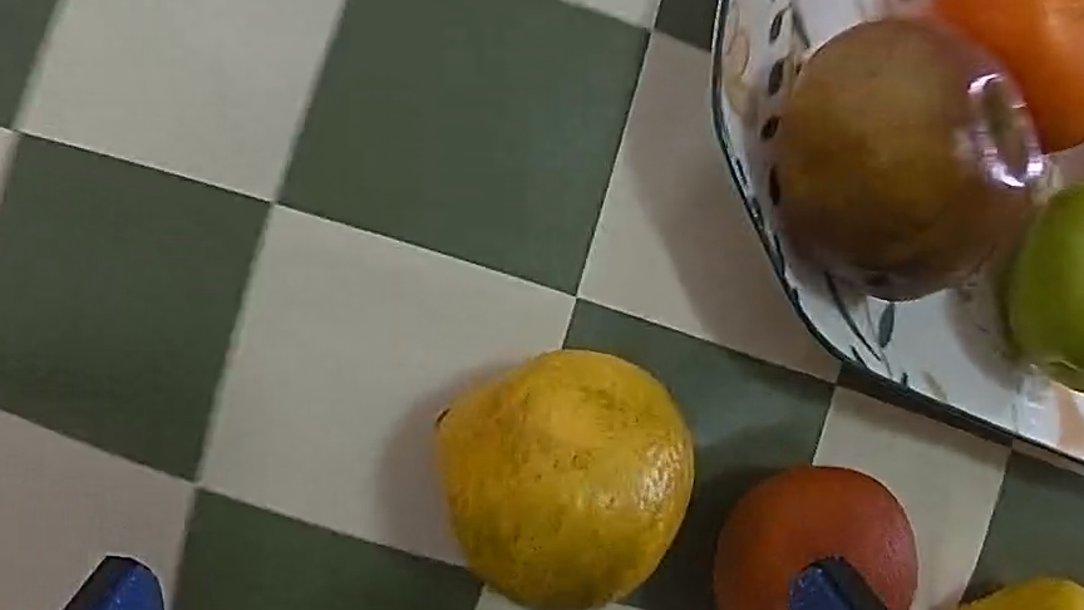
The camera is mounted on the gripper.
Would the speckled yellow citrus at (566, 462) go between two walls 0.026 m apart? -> nope
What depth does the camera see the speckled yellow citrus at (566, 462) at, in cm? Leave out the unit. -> 14.5
